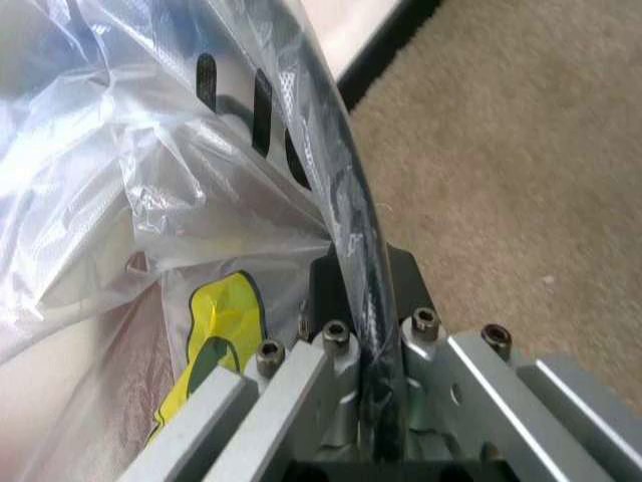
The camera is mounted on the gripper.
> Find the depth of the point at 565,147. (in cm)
~32.4 centimetres.
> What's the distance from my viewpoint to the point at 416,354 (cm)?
~8.8 centimetres.
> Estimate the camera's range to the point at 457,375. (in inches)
~3.0 inches.
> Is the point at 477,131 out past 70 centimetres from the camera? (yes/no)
No.
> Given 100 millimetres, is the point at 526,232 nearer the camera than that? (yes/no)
No.
